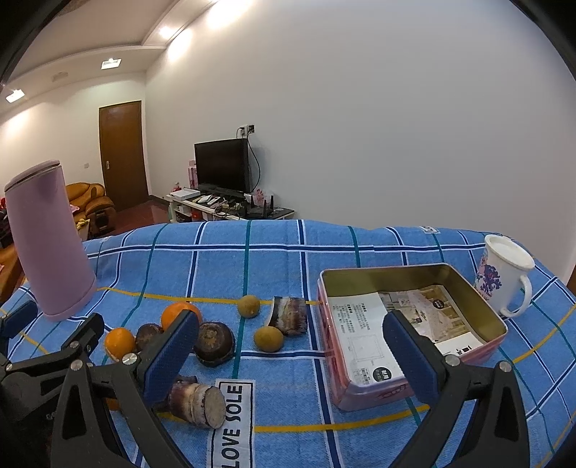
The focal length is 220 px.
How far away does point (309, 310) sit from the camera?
0.855 feet

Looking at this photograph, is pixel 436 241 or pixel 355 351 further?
pixel 436 241

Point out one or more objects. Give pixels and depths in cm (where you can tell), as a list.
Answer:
- blue checked towel [232,425]: 13.1 cm
- rectangular pink metal tin [410,324]

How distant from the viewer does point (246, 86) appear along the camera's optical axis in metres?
1.47

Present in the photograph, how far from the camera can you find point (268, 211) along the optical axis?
1511mm

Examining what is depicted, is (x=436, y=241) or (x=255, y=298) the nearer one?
(x=255, y=298)

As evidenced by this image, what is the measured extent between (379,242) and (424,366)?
0.27 m

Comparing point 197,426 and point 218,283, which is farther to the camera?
point 218,283

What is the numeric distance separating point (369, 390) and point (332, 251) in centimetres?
20.8

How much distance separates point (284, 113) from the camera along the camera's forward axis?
1372 millimetres

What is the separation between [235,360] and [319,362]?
83 mm

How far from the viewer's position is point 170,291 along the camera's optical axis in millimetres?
271

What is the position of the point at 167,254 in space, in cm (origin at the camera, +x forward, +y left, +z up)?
(30.0, 18.6, -1.0)

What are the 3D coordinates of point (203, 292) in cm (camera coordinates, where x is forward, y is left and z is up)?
(27.4, 11.5, -5.9)

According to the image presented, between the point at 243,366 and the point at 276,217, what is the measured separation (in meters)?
1.34

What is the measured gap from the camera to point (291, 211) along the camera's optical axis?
1.60 m

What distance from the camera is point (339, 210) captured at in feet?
4.63

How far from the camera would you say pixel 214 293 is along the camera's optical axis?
0.899ft
